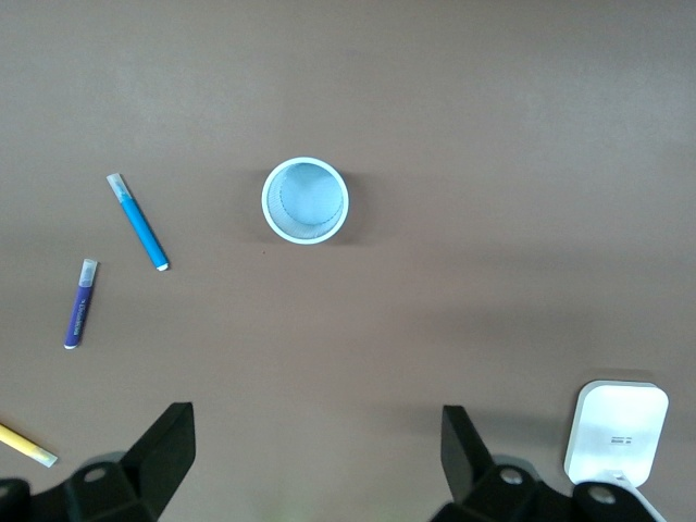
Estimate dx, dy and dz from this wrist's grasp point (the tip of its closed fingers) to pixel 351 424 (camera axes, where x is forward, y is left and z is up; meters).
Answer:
(0.445, -0.013, -0.175)

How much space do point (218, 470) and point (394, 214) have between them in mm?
462

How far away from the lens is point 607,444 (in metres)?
0.596

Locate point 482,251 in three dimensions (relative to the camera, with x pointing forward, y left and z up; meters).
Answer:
(0.547, -0.171, 0.014)

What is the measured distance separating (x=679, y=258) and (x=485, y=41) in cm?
37.7

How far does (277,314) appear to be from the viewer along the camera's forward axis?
0.570 metres

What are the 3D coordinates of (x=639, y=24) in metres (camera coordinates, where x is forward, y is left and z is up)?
(0.482, -0.334, 0.275)

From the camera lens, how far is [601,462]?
0.603m

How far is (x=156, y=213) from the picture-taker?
53.8cm

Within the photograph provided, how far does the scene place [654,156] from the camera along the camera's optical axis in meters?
0.517

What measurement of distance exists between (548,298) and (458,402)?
192 mm

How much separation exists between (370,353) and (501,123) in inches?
13.48

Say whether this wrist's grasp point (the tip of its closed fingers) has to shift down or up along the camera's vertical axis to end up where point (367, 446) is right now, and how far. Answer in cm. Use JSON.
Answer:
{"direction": "down", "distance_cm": 21.1}

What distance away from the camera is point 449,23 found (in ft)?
1.584

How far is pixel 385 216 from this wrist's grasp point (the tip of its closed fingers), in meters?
0.395

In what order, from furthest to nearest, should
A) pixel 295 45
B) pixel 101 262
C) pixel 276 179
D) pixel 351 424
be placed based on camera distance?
pixel 351 424 > pixel 101 262 > pixel 295 45 > pixel 276 179

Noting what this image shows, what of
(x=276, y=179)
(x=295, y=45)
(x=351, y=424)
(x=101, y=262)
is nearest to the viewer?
(x=276, y=179)

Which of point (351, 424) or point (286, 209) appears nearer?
point (286, 209)

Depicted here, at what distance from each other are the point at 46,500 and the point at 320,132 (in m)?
0.465

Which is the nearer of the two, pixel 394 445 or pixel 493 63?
pixel 493 63

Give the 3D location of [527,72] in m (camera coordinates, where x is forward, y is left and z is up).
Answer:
(0.495, -0.210, 0.226)

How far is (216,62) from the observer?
1.624 feet

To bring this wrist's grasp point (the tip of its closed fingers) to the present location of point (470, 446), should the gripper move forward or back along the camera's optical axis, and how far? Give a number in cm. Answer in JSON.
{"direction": "back", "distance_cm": 4.4}

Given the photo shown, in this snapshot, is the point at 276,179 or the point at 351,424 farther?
the point at 351,424

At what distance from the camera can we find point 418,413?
604mm

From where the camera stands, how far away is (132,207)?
52.9 cm

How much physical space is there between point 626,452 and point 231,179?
0.668 m
